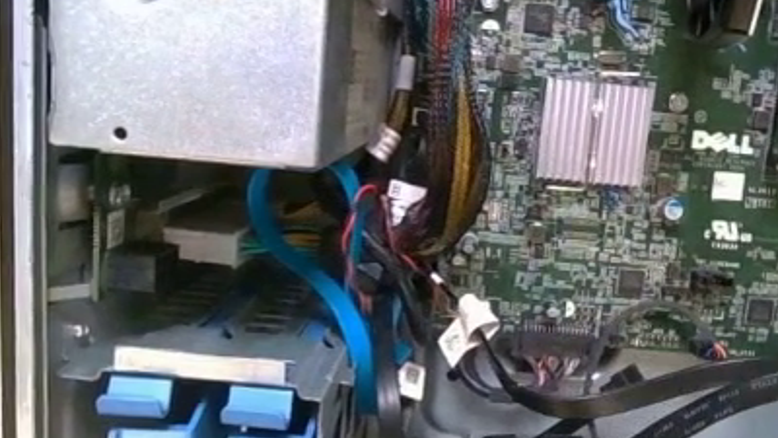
the silver heatsink seen at x=594, y=119 real width:
4 cm
